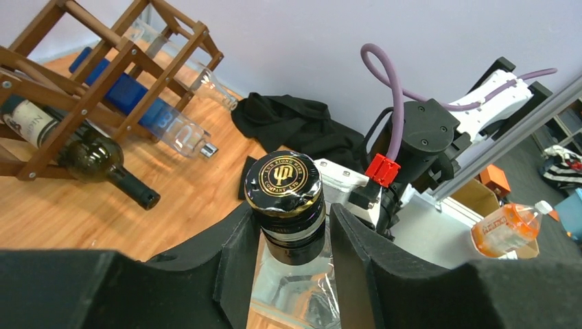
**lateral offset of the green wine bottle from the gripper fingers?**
Estimate: 297 millimetres to the left.

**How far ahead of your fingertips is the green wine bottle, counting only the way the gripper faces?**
Roughly 194 millimetres.

